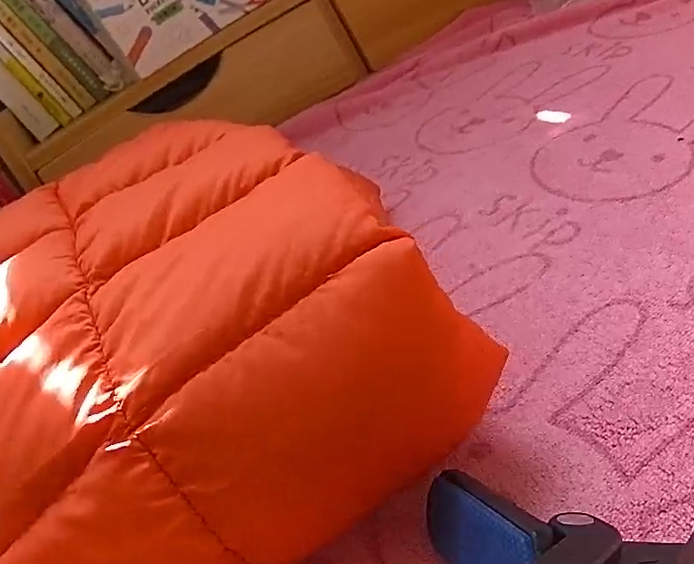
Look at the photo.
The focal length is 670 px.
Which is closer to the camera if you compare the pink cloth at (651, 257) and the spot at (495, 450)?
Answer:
spot at (495, 450)
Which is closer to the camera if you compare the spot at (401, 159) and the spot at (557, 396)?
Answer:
spot at (557, 396)
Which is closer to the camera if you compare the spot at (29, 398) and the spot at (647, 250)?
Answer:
spot at (29, 398)
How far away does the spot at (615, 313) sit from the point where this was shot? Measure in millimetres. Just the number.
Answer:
191
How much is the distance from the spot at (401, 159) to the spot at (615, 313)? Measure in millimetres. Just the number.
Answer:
184
